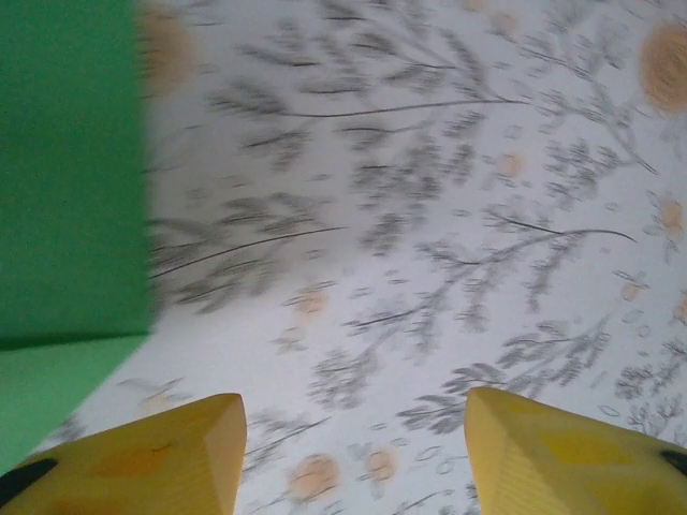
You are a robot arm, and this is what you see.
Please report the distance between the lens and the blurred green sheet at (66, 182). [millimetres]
Roughly 127 millimetres from the viewpoint.
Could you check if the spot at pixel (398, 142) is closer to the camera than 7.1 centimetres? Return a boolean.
False
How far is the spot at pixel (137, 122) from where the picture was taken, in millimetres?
Its depth is about 131 millimetres.
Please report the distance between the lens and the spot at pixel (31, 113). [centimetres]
About 12.3 centimetres.
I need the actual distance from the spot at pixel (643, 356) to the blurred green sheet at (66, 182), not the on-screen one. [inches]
approx 10.0 inches
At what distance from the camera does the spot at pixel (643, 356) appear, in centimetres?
About 20.2 centimetres.
